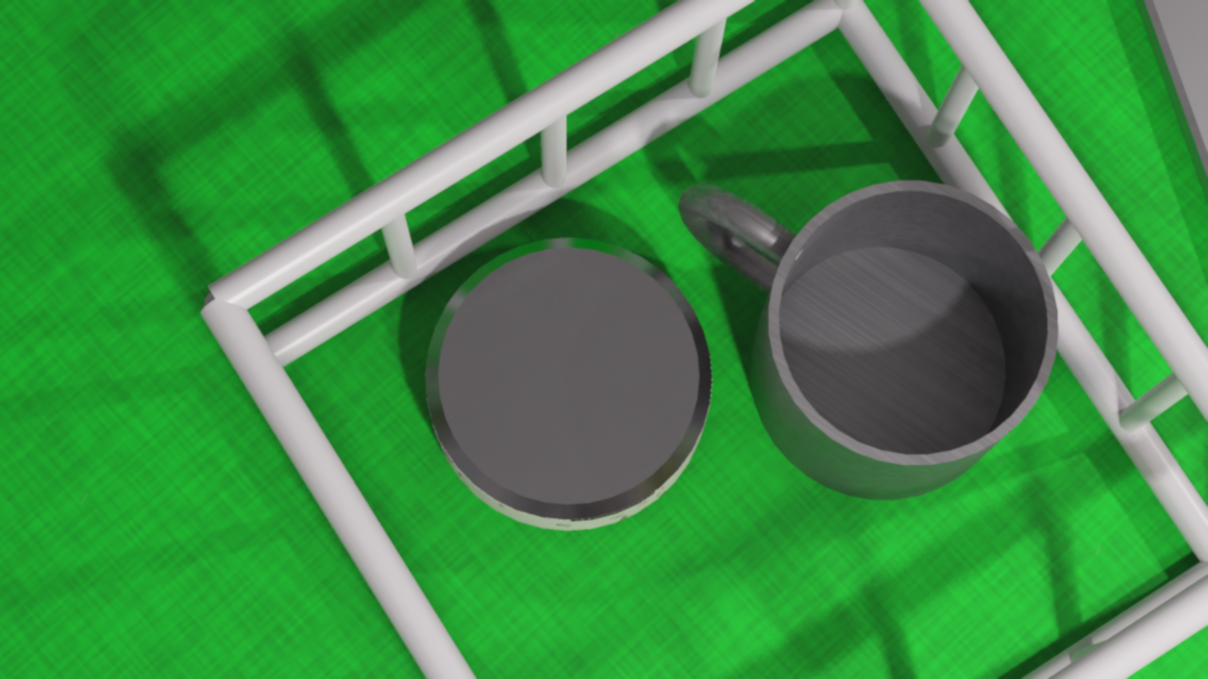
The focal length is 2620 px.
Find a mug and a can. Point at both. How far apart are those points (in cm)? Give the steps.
Mug: pixel (887, 330), depth ≈ 80.8 cm
Can: pixel (568, 383), depth ≈ 77.1 cm
Gap across the image ≈ 9.9 cm
Depth gap = 80.8 - 77.1 = 3.7 cm
Straight-line distance = √(gap across the image² + depth gap²) = √(9.9² + 3.7²) = 10.6 cm
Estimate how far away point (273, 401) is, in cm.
70.1
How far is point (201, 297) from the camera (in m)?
0.810
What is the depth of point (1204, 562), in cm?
78.9
